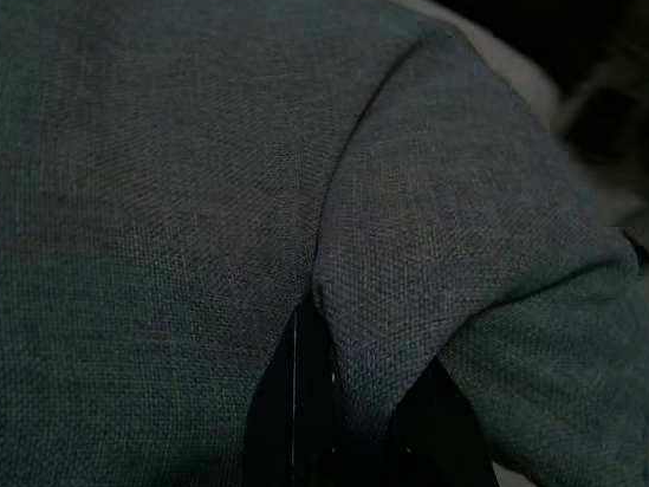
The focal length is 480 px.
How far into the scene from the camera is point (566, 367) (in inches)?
3.67

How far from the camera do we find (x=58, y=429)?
0.077 meters

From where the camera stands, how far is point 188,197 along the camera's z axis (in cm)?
10.2

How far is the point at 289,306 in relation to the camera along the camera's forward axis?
10.1 centimetres

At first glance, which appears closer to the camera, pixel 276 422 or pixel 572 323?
pixel 276 422

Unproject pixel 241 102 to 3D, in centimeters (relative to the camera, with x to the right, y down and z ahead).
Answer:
(-2.1, -3.5, 11.9)

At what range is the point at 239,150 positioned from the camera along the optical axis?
113mm

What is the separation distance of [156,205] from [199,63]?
4.4cm

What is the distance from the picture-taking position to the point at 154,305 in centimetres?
9.1

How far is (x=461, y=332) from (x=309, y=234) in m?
0.038

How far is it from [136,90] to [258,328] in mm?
64

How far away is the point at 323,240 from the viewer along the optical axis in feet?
0.315

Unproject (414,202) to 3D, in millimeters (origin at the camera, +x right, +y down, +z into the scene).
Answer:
(17, -8, 95)

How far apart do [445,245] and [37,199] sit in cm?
7.6

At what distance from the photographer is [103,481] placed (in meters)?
0.077

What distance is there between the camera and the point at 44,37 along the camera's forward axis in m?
0.109

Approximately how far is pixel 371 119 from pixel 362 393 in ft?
0.226

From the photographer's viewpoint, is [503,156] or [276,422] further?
[503,156]

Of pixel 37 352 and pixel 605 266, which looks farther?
pixel 605 266

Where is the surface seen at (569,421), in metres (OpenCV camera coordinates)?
(0.044, 0.032, 0.090)

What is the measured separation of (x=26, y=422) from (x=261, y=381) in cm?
3.8
